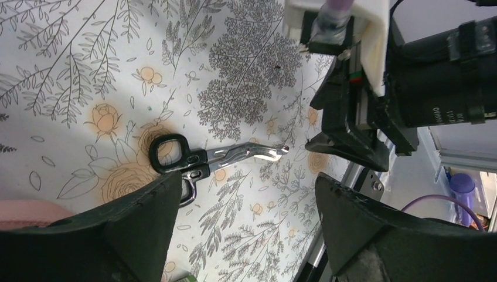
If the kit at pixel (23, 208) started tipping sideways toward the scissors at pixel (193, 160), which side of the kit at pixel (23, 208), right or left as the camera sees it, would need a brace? right
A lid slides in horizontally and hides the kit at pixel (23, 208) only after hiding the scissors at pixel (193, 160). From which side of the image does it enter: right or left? right
